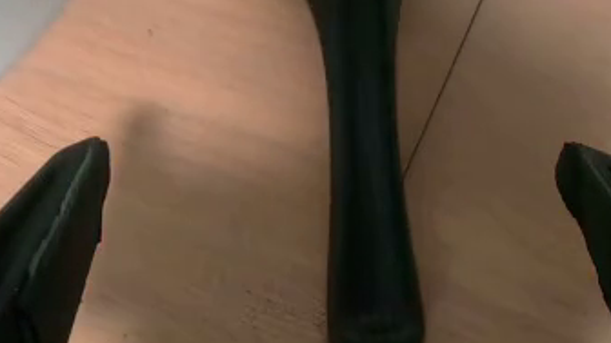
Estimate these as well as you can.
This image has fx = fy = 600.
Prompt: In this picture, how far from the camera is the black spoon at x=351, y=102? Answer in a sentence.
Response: The z-distance from the camera to the black spoon at x=351, y=102 is 15 centimeters.

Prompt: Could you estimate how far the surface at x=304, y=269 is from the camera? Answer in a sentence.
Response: The estimated depth of the surface at x=304, y=269 from the camera is 15 centimeters.

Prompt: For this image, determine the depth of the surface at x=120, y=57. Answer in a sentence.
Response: From where the picture was taken, the surface at x=120, y=57 is about 17 centimeters away.

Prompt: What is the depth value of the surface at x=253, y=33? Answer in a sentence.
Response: Relative to the camera, the surface at x=253, y=33 sits at a depth of 17 centimeters.

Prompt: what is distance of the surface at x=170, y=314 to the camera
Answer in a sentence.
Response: From the viewpoint of this photo, the surface at x=170, y=314 is 15 centimeters away.

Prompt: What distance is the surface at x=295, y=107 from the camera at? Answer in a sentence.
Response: The surface at x=295, y=107 lies at roughly 16 centimeters from the camera.

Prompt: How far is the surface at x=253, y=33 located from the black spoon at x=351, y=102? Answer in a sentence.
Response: A straight line from the surface at x=253, y=33 to the black spoon at x=351, y=102 would be 4 centimeters long.

